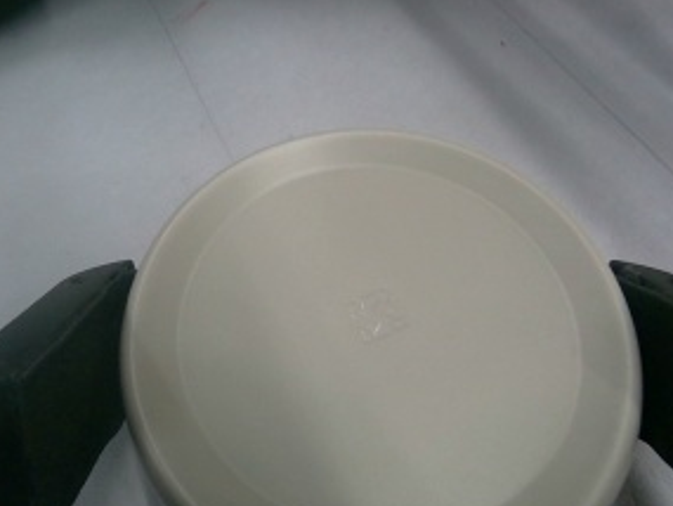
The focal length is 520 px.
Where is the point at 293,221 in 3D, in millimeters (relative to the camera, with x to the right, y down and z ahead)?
(-7, -5, 84)

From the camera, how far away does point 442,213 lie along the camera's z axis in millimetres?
85

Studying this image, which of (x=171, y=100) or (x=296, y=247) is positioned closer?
(x=296, y=247)

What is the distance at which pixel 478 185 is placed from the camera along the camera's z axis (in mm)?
88

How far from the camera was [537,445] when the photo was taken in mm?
66

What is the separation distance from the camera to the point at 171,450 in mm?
64

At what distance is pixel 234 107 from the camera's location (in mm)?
134

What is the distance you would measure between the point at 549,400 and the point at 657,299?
0.02 metres

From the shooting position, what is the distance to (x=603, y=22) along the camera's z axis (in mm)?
149

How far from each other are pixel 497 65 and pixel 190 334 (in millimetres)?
113

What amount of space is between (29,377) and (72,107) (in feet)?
0.32

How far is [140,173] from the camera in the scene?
4.86 inches

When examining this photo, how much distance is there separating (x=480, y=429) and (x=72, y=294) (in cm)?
6.1

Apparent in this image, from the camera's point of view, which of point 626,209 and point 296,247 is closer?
point 296,247

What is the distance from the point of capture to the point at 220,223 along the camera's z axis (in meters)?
0.08

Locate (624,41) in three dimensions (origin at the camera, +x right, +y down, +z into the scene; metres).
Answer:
(0.081, -0.059, 0.145)

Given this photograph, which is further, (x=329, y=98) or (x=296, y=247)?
(x=329, y=98)

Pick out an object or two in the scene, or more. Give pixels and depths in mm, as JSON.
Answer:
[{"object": "lid", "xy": [376, 336], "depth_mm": 74}]
